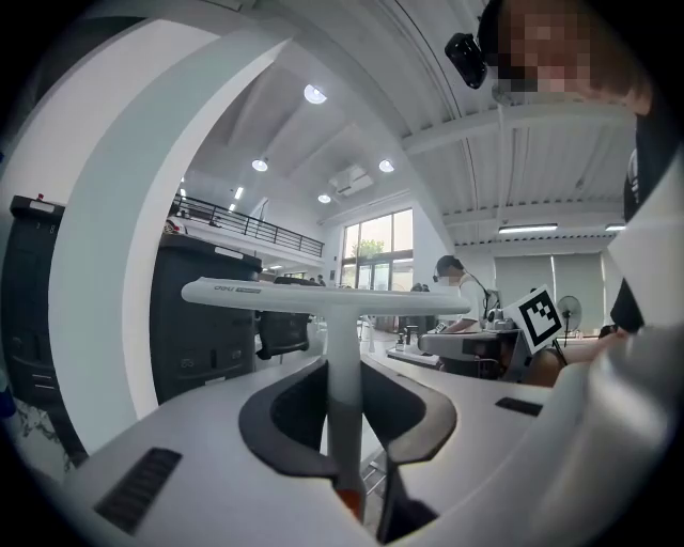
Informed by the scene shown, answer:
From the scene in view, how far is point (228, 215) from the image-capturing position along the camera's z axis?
4786 mm

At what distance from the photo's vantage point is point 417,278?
4495 millimetres

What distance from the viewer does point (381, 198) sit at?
526.3 centimetres

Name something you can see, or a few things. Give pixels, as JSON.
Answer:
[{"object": "squeegee", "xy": [326, 298]}]

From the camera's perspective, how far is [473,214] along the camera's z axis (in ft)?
7.844

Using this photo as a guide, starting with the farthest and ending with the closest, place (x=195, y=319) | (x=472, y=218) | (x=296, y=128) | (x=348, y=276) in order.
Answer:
1. (x=348, y=276)
2. (x=296, y=128)
3. (x=472, y=218)
4. (x=195, y=319)

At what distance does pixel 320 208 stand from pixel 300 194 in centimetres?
109.7

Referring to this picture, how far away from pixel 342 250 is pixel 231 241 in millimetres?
4239

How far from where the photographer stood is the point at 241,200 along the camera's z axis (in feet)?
17.102

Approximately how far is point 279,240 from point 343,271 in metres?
2.897

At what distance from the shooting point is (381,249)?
5648 millimetres

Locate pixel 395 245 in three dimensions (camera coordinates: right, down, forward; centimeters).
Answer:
(187.7, -104.9, 529.7)

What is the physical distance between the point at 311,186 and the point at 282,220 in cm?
188.8

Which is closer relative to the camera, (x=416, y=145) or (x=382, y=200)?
(x=416, y=145)

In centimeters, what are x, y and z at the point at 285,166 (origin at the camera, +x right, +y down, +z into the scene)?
(-206.3, -411.8, 518.7)

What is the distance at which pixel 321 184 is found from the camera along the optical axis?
6.075 m

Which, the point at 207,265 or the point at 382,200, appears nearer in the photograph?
the point at 207,265

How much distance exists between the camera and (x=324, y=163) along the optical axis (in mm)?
5049
